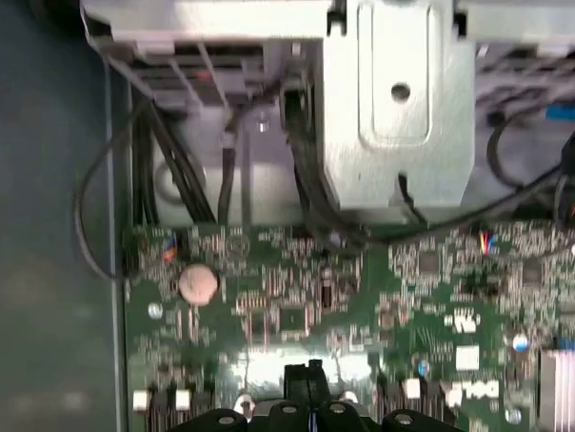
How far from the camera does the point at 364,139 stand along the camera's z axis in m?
0.118

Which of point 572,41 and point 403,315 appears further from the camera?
point 403,315

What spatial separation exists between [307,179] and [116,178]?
0.115 m

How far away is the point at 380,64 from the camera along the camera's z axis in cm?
11.8

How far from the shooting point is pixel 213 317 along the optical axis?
0.653 ft

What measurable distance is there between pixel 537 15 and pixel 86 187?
0.176 metres

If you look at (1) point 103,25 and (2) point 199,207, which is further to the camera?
(2) point 199,207

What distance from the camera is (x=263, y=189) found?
0.213 metres

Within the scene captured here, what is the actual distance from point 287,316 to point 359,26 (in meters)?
0.141

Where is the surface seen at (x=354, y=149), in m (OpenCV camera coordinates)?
(0.021, -0.021, 0.118)

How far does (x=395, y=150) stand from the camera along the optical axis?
11.8 centimetres

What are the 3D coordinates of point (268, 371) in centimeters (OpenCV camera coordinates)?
(-1.0, 8.3, 20.1)

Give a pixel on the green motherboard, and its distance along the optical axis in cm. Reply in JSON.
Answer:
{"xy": [296, 276], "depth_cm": 20.1}

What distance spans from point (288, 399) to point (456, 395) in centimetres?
11.2

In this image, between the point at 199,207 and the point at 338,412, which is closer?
the point at 338,412

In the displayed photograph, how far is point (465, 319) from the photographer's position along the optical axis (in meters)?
0.205

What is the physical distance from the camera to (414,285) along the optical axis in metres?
0.204

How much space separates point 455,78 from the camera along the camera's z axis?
0.390 feet
